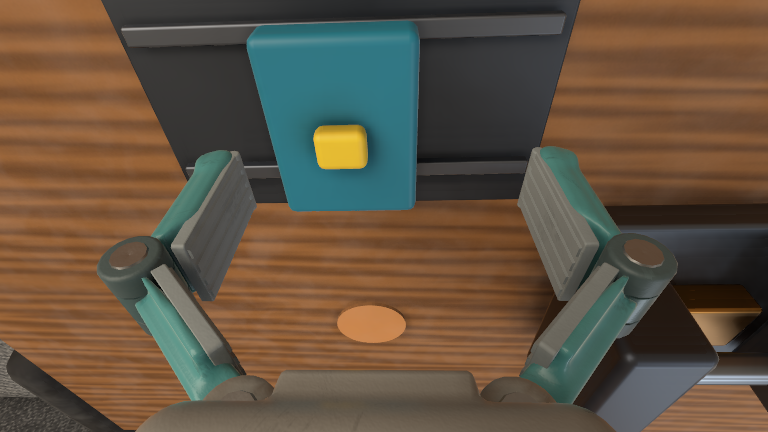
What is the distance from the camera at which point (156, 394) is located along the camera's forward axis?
1.972ft

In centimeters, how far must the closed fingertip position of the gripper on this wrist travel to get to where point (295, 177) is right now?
12.9

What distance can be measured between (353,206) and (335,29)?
0.113 metres

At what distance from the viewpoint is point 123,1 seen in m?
0.224

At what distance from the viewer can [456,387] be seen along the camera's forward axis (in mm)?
60

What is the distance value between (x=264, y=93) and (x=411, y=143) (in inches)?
3.47

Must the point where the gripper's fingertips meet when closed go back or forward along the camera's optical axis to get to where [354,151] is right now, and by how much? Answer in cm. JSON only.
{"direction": "forward", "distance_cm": 8.3}

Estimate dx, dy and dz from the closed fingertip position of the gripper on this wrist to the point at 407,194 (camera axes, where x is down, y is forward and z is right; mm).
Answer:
(-1, 123, 15)

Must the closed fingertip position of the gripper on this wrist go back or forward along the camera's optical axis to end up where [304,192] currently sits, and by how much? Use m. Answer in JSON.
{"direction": "forward", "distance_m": 0.123}

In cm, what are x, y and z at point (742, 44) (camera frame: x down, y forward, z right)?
(-10.5, 23.6, 22.0)

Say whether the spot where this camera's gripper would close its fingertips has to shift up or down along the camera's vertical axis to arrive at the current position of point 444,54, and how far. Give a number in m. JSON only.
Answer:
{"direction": "up", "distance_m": 0.088}

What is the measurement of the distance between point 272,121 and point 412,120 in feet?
0.266

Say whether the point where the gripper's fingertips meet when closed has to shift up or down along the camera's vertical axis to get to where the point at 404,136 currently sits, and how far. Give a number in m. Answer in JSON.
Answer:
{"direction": "up", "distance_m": 0.033}

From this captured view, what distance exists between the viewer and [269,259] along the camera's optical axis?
379 mm

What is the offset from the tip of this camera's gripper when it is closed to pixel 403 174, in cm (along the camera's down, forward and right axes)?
(-1.3, 11.2, 1.2)

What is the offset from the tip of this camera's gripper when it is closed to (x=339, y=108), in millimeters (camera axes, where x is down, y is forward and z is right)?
(-47, 81, -26)

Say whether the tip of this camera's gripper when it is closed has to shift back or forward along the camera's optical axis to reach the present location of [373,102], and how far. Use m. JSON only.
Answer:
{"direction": "forward", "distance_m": 0.078}

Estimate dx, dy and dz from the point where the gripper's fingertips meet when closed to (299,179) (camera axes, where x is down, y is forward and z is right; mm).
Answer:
(-10, 116, -56)

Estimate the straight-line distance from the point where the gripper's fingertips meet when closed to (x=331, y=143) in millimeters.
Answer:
89

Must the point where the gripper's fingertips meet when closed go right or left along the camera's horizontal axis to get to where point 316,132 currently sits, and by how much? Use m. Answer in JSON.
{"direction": "left", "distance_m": 0.038}
